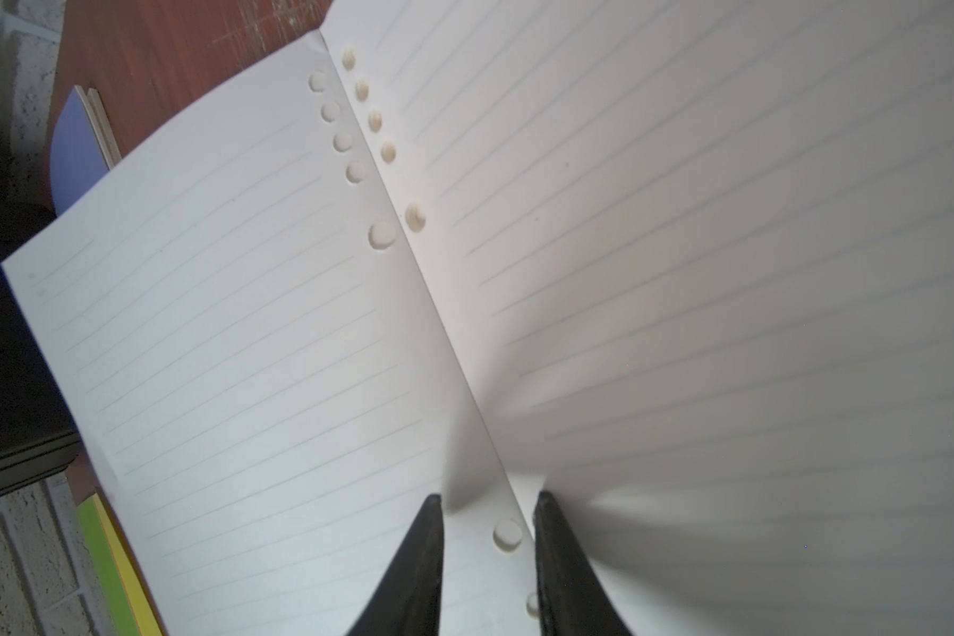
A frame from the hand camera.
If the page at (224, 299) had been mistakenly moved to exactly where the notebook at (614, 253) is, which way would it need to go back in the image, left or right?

left

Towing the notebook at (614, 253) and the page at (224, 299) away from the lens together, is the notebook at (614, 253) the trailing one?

yes

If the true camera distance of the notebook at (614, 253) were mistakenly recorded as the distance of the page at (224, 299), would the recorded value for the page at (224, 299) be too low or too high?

too low

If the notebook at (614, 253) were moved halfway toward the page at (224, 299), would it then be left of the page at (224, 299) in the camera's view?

no

